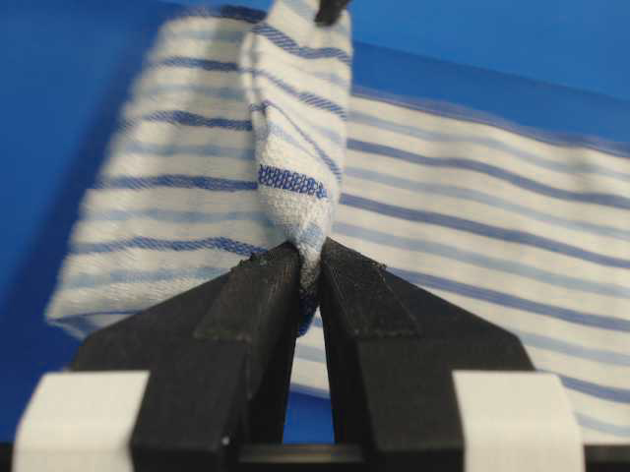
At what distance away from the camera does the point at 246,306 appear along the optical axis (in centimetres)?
10.7

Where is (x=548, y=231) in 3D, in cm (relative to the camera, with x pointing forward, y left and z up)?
(25.6, -10.0, 0.0)

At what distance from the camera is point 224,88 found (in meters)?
0.268

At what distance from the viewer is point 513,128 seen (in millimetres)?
278

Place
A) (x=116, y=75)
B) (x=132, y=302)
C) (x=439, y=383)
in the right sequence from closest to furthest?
1. (x=439, y=383)
2. (x=132, y=302)
3. (x=116, y=75)

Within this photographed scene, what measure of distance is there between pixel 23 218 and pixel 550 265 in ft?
0.686

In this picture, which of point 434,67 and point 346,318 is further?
point 434,67

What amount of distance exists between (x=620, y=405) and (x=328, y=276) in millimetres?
158

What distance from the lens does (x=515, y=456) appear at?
0.222 feet

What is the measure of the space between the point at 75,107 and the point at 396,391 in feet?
0.740

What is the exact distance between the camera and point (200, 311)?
0.342 feet

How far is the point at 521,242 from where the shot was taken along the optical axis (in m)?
0.253

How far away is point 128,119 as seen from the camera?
264mm

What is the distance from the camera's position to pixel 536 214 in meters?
0.259

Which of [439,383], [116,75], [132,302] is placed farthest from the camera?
[116,75]

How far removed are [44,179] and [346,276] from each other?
172 millimetres

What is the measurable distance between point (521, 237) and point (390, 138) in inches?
2.67

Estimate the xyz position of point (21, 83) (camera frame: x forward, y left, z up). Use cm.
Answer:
(26.9, 12.2, 6.4)

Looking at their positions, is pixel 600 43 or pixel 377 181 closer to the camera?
pixel 377 181

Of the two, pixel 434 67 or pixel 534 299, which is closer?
pixel 534 299

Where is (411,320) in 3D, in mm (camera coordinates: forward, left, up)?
(100, -17, -14)

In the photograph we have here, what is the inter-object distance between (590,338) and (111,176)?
0.197 metres

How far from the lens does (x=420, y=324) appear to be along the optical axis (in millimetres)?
99
